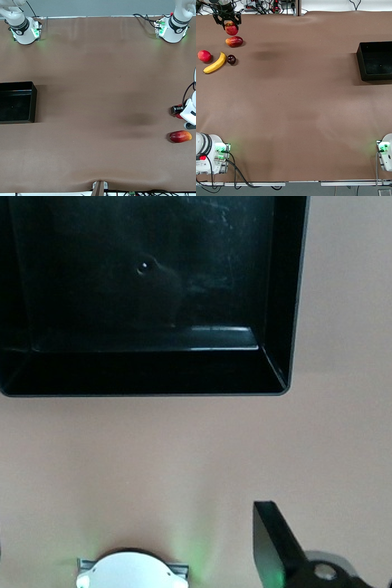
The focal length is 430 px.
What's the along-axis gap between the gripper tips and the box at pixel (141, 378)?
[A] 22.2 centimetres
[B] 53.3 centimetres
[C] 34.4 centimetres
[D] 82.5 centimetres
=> [C]
